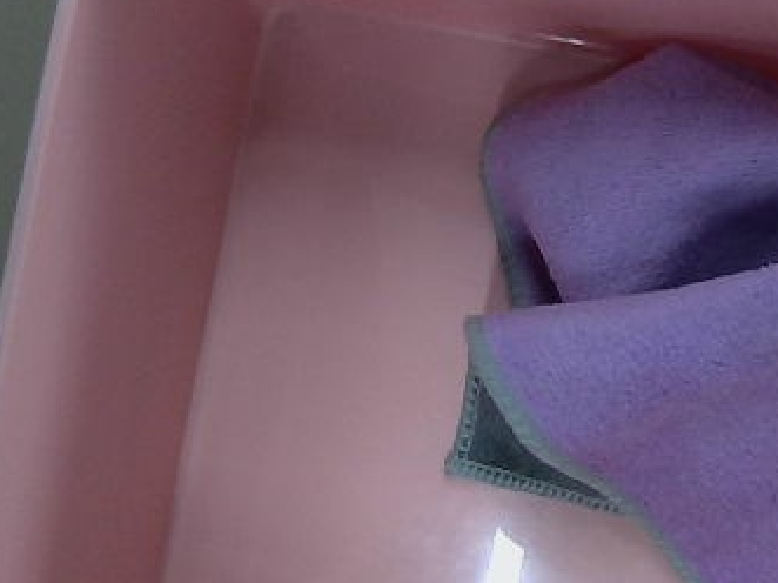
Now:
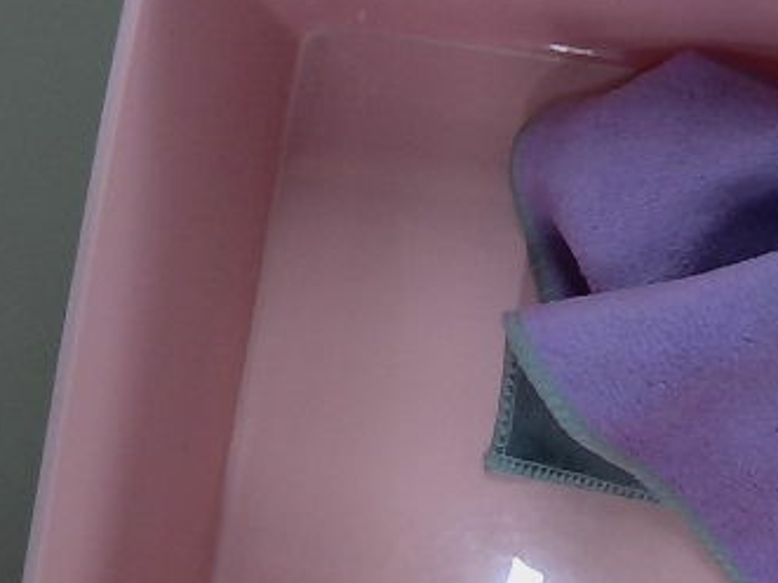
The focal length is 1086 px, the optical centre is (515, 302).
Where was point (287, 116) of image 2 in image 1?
[251, 96]
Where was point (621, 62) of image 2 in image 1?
[605, 52]
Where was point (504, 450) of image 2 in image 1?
[466, 454]
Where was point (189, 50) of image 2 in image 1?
[137, 32]
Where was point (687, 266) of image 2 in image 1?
[660, 277]
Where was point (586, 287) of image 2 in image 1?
[555, 293]
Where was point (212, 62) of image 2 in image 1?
[165, 43]
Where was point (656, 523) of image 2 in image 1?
[623, 533]
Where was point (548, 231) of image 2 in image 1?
[519, 230]
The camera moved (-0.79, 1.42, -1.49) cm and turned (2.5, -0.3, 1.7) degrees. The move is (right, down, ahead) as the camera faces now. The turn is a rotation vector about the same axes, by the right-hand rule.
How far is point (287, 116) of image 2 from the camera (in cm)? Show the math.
In image 1: (251, 96)
Lens distortion: small
Corrected for the turn = (251, 96) rotated by (-2.5, 0.3, -1.7) degrees = (254, 153)
Shift in y = 153 - 116 = 37 px
Pixels from centre = 153 - 302 = -149 px
Depth = (focal length · move down - pixels from centre · move ahead) / shift = (1086 · 1.42 - (-149) · (-1.49)) / 37 = (1542.12 - 222.01) / 37 = 1320.11 / 37 = 35.7 cm
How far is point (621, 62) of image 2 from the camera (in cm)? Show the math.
In image 1: (605, 52)
Lens distortion: small
Corrected for the turn = (605, 52) rotated by (-2.5, 0.3, -1.7) degrees = (603, 99)
Shift in y = 99 - 62 = 37 px
Pixels from centre = 99 - 302 = -203 px
Depth = (focal length · move down - pixels from centre · move ahead) / shift = (1086 · 1.42 - (-203) · (-1.49)) / 37 = (1542.12 - 302.47) / 37 = 1239.65 / 37 = 33.5 cm
